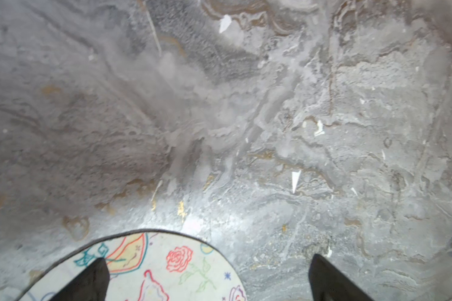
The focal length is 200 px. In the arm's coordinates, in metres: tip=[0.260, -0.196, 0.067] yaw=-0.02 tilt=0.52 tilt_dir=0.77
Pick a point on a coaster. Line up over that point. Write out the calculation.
Coaster: pixel (174, 283)
Spot straight below the gripper: (181, 216)
Error right in the image ≈ -0.005 m
Error up in the image ≈ -0.048 m
Image right, in the arm's axes = (cos(yaw), sin(yaw)) = (cos(-0.02), sin(-0.02)) = (1.000, -0.020)
Image up, in the arm's axes = (-sin(yaw), cos(yaw)) = (0.020, 1.000)
Move = error right · image right + error up · image up = -0.005 · (1.000, -0.020) + (-0.048) · (0.020, 1.000) = (-0.006, -0.048) m
New position = tip + move = (0.260, -0.196) + (-0.006, -0.048) = (0.254, -0.244) m
Length of the move = √((-0.006)² + (-0.048)²) = 0.048 m
Lined up before moving (within 0.02 m)? 0.048 ≥ 0.02, so no
